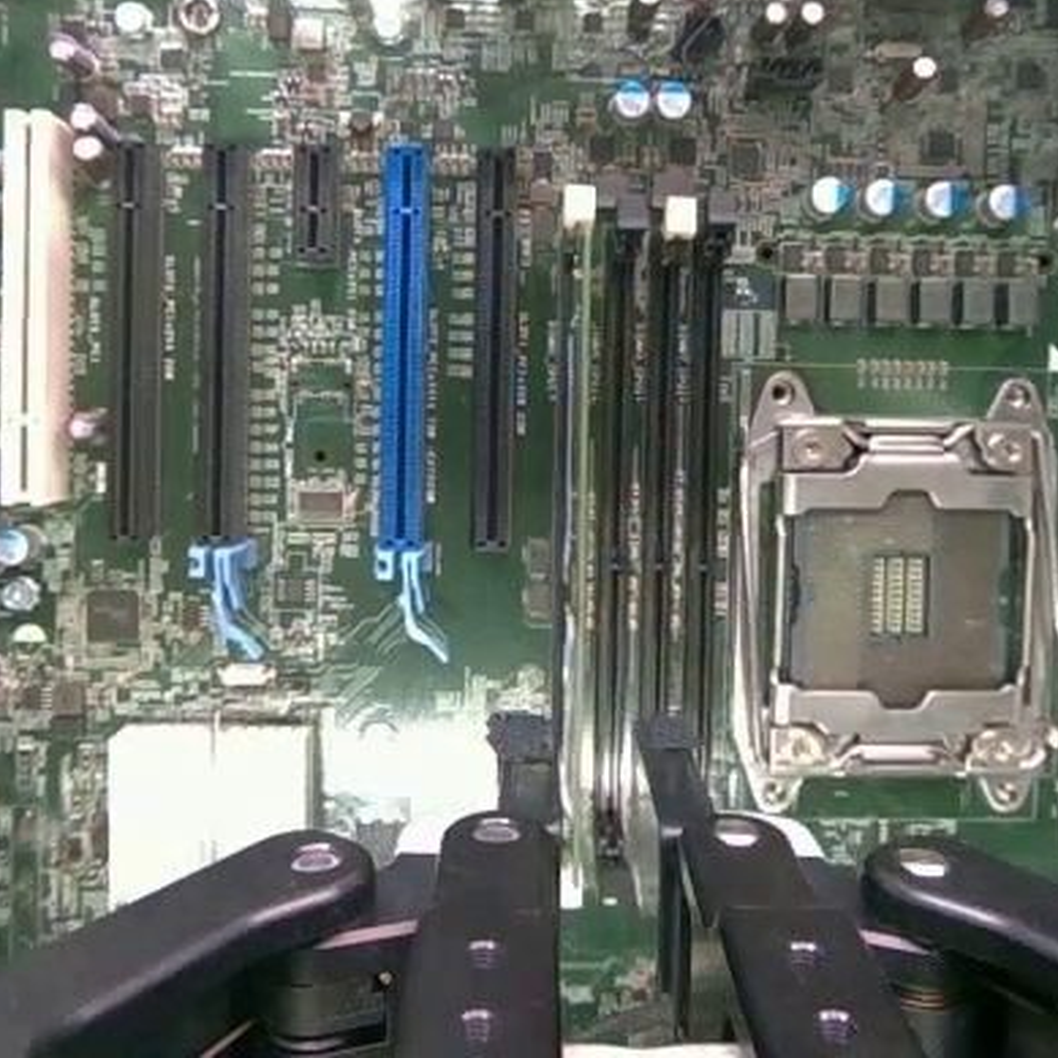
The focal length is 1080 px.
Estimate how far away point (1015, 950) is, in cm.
8.9
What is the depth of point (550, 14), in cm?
24.9
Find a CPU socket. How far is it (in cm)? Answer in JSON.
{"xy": [898, 602], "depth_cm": 25.1}
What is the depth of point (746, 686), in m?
0.251
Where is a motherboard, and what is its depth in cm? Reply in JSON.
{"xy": [561, 357], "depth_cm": 25.0}
